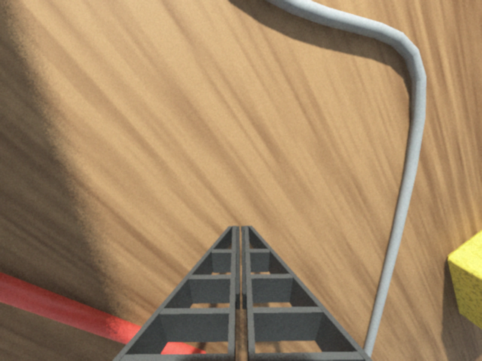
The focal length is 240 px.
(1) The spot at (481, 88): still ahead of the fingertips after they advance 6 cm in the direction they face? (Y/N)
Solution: N
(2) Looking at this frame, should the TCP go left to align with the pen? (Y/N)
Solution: Y
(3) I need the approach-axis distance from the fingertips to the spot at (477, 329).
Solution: Something like 3.6 cm.
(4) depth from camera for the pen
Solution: 9.1 cm or so.
